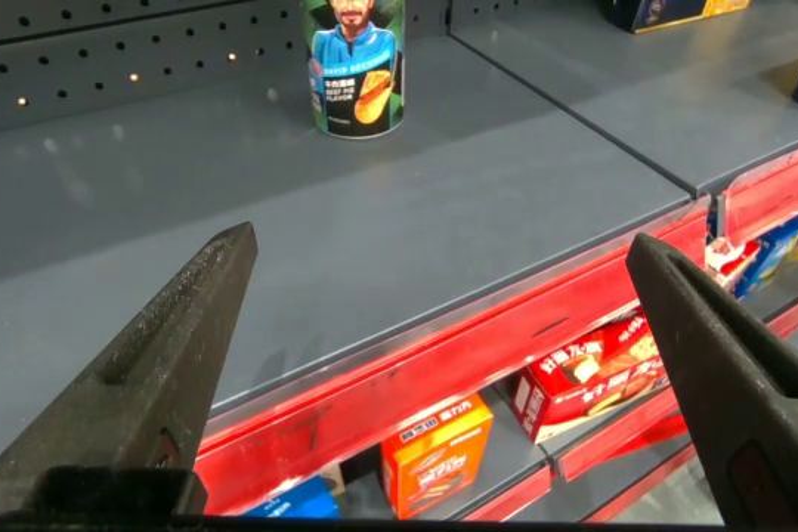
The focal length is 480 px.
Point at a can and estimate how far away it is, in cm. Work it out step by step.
Location: (352, 27)
Opposite edges: (308, 69), (402, 69)
Size in pixels = 402 - 308 = 94 px
True size: about 6.3 cm
Depth = focal length * true size / size in pixels = 480 * 6.3 / 94 = 32.2 cm
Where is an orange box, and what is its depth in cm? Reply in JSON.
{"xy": [435, 451], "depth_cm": 41.7}
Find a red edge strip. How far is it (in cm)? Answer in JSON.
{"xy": [526, 492], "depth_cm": 55.8}
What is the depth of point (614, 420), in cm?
59.6
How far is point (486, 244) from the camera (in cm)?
27.0
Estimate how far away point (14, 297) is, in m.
0.245
